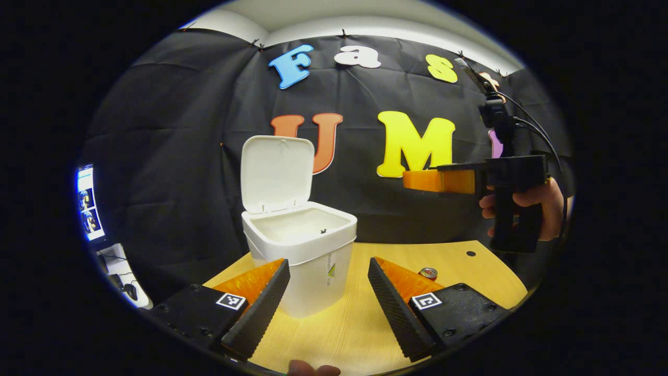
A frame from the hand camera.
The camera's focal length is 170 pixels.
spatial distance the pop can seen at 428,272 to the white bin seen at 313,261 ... 32 cm
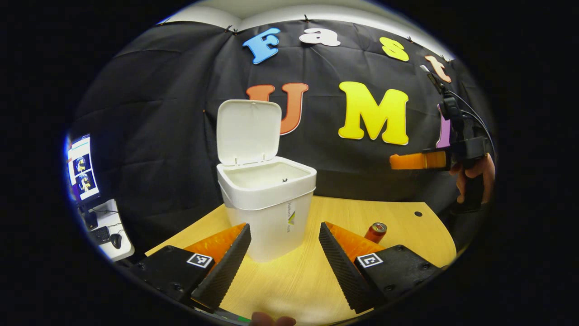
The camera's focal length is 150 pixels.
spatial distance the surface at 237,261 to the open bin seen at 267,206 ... 16 cm
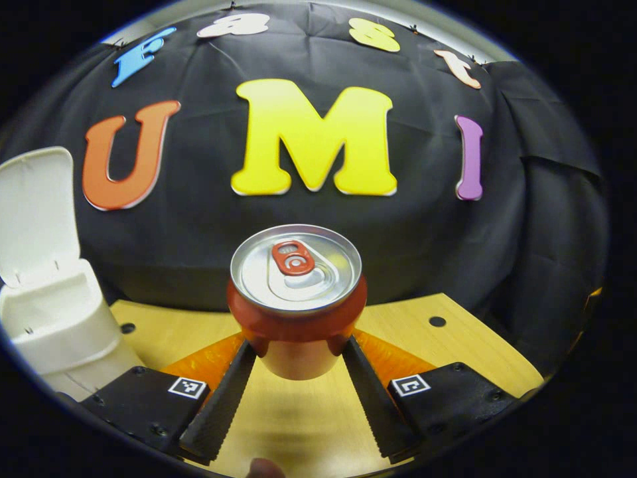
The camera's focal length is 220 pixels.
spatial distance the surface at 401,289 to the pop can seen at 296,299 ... 55 cm
